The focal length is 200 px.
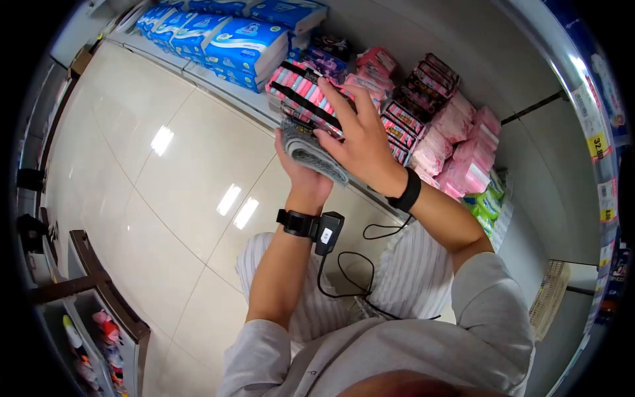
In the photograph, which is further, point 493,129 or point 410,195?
point 493,129

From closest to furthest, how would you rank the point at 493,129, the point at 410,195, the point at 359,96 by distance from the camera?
1. the point at 359,96
2. the point at 410,195
3. the point at 493,129

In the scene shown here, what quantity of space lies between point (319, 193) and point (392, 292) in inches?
12.00

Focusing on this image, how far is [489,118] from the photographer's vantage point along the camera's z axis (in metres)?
0.44

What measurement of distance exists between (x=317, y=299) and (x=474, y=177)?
48.1 centimetres

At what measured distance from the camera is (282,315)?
30.2 cm

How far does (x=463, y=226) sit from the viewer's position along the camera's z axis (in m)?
0.28

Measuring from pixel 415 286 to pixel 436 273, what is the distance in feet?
0.18

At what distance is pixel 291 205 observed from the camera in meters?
0.32

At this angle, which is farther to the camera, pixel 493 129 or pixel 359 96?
pixel 493 129

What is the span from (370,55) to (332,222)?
576mm

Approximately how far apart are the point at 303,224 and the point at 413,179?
0.18 metres

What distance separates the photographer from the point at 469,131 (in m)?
0.46

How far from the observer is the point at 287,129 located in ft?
1.04

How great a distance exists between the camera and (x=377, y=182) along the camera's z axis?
0.28m

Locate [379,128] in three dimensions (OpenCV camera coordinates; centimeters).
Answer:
(7.3, -9.5, 25.8)

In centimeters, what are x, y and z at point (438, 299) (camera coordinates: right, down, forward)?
(25.5, 22.9, 36.7)

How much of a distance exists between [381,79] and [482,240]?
0.56 metres

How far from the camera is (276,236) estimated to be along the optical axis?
12.55 inches

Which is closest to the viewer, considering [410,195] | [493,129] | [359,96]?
[359,96]

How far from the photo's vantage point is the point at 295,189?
314 mm

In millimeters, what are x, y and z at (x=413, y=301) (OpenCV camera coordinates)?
(202, 237, 390)

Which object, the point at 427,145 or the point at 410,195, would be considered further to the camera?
the point at 427,145
